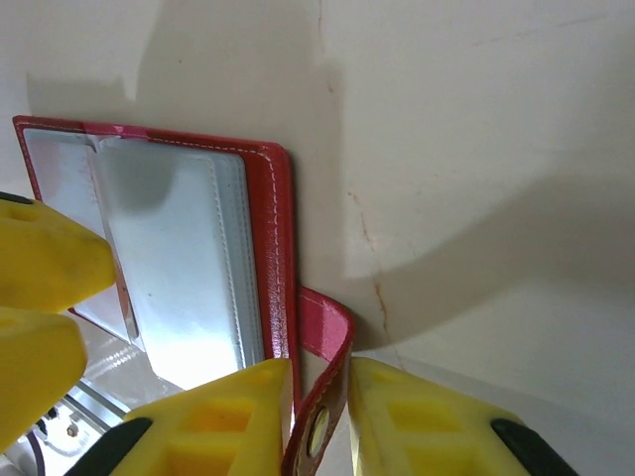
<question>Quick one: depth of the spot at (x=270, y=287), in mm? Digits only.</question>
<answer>112</answer>
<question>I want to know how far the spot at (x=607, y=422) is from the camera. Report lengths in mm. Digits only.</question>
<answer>76</answer>
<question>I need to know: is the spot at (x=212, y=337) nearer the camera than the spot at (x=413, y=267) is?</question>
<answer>no</answer>
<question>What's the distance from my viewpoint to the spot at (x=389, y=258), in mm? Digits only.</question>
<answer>92</answer>
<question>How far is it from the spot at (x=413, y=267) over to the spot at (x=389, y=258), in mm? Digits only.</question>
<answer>6</answer>
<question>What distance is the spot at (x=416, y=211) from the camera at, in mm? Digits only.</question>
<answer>84</answer>
